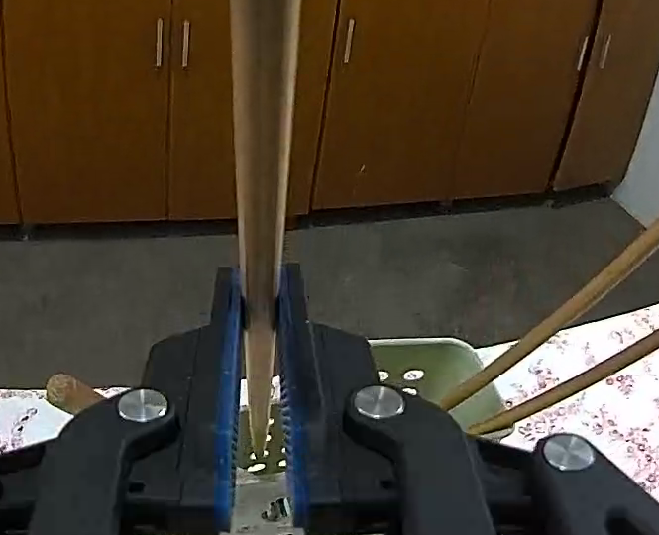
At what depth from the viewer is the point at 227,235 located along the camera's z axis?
5.352ft

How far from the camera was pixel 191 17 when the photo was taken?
1.22 m

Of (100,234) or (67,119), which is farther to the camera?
(100,234)

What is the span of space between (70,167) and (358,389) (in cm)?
144.5

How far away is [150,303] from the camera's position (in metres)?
1.39

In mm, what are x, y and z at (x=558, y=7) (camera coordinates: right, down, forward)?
(653, -680, 1497)

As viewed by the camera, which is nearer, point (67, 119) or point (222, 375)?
point (222, 375)

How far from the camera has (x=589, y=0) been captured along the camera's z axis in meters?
1.51

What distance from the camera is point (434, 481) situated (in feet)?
0.23

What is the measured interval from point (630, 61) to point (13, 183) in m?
1.82

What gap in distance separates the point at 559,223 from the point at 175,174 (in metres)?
1.23

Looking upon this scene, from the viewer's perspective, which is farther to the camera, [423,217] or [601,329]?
[423,217]

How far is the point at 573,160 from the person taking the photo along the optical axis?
1.86 meters

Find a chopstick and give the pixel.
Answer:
[265, 123]

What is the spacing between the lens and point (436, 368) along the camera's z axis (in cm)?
29.5

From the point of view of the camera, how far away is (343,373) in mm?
95

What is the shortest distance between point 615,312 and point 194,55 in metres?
1.31

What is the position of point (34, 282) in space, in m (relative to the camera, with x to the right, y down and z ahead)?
(-0.700, 0.061, 1.353)
